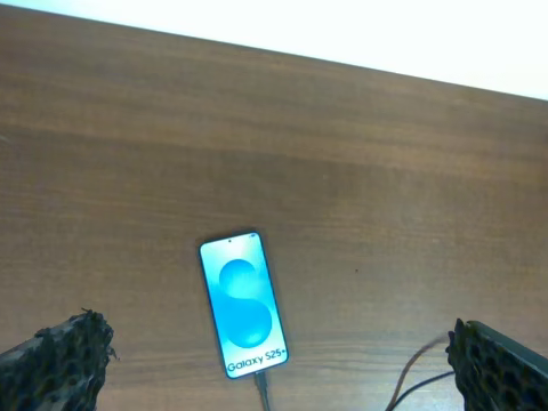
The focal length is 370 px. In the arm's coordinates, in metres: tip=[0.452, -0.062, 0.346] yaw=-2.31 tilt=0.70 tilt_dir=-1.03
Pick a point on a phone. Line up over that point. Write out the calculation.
Phone: at (247, 320)
Where the gripper would land: (212, 297)
Offset right in the picture ≈ 0.041 m
Offset up in the picture ≈ -0.027 m
Picture right, in the arm's axes = (cos(yaw), sin(yaw)) = (cos(-2.31), sin(-2.31)) = (-0.674, -0.739)
Picture up, in the arm's axes = (-sin(yaw), cos(yaw)) = (0.739, -0.674)
Move = offset right × picture right + offset up × picture up = 0.041 × (-0.674, -0.739) + (-0.027) × (0.739, -0.674) = (-0.048, -0.012) m
Goal = tip + move = (0.452, -0.062) + (-0.048, -0.012) = (0.404, -0.074) m
Length of the move = √((-0.048)² + (-0.012)²) = 0.049 m
Lined up before moving (within 0.02 m)? 0.049 ≥ 0.02, so no
